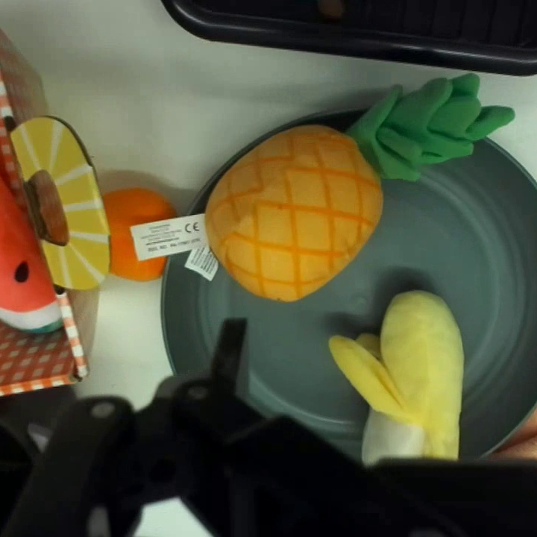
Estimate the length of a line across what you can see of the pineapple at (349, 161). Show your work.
Real span: about 14.2 cm
Edges: (227, 270), (444, 78)
Span in the image = sqrt((444 - 227)^2 + (270 - 78)^2) = 290 px
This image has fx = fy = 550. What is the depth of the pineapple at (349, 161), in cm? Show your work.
Depth = focal length * real span / span in the image = 550 * 14.2 / 290 = 26.9 cm
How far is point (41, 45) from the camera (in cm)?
32.7
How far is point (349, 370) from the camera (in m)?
0.333
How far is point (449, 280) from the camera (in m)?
0.359
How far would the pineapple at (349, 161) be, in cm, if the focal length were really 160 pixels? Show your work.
Depth = focal length * real span / span in the image = 160 * 14.2 / 290 = 7.8 cm
